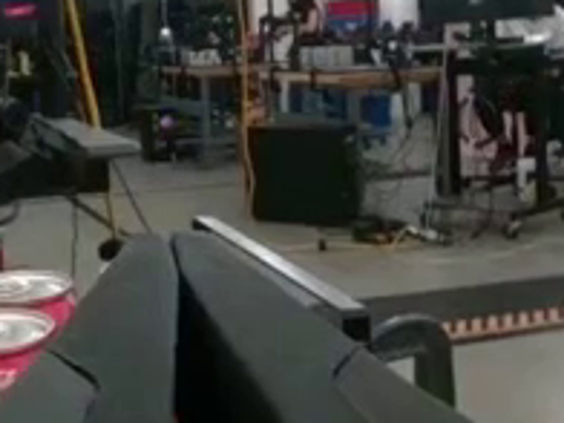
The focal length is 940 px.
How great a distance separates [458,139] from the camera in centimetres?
467.4

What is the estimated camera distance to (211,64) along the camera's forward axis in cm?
516.6

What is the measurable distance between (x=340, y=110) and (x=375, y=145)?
0.829 ft

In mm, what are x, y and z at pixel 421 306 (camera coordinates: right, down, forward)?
(476, 328, 3559)

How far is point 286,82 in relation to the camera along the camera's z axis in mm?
4860

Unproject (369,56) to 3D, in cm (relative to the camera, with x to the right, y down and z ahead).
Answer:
(42.1, -78.0, 476.7)

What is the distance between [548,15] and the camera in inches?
176.12

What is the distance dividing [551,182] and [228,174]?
63.64 inches

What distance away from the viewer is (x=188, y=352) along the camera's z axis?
9.1cm

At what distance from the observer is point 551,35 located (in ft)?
15.349

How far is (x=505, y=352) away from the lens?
317.6 cm

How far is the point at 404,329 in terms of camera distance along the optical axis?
2.620ft

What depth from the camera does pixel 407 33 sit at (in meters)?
4.726

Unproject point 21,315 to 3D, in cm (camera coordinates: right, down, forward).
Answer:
(-11.4, 4.6, 40.2)
